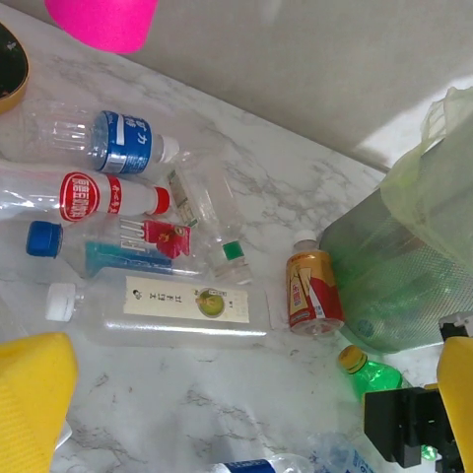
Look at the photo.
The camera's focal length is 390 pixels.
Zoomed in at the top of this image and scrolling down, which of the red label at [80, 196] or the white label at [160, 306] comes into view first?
the red label

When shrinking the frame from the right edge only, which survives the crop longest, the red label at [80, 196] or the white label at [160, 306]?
the red label

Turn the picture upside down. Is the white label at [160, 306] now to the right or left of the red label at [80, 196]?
left

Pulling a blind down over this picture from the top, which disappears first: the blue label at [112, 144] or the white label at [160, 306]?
the blue label

